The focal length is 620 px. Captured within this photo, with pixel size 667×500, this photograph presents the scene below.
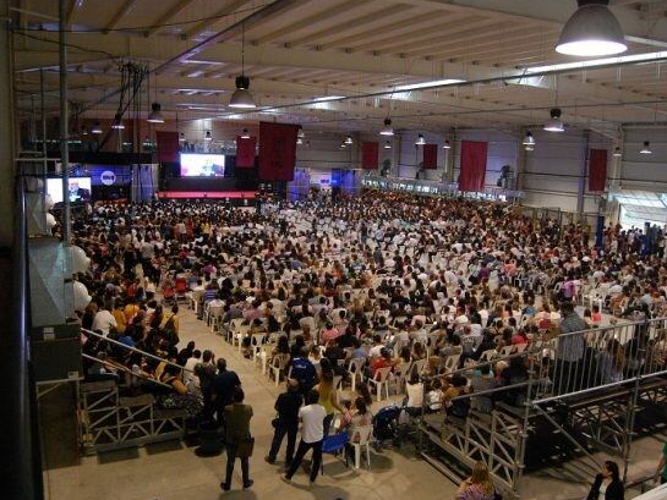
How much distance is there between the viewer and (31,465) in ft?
3.08

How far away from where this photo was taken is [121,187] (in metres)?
34.0

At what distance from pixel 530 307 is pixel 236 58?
785 centimetres

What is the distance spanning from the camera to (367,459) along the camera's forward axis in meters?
7.53

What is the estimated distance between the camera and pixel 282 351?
32.6ft

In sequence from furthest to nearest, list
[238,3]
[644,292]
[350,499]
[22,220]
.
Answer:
[644,292]
[238,3]
[350,499]
[22,220]

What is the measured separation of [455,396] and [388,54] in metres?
7.61

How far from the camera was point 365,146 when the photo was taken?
35.2 meters

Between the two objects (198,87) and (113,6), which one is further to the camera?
(198,87)

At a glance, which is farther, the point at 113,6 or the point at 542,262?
the point at 542,262

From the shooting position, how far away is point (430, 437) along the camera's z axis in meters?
7.83

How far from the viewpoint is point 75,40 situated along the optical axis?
34.2 ft

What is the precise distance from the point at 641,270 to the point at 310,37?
12500 millimetres

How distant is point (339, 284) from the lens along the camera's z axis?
15407 millimetres

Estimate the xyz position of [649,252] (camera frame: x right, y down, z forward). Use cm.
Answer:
(1212, 9, 2341)

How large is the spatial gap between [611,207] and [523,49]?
18.4 metres

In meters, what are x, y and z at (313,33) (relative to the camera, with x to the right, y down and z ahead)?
(-0.34, -3.77, 10.75)

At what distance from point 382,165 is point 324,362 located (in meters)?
39.7

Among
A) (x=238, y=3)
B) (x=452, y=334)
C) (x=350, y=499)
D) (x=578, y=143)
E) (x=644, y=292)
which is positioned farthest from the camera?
(x=578, y=143)

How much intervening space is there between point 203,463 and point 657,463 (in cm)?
591

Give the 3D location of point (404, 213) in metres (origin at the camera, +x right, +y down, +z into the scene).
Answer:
(3.71, -1.92, 32.11)

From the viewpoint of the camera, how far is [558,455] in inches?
315
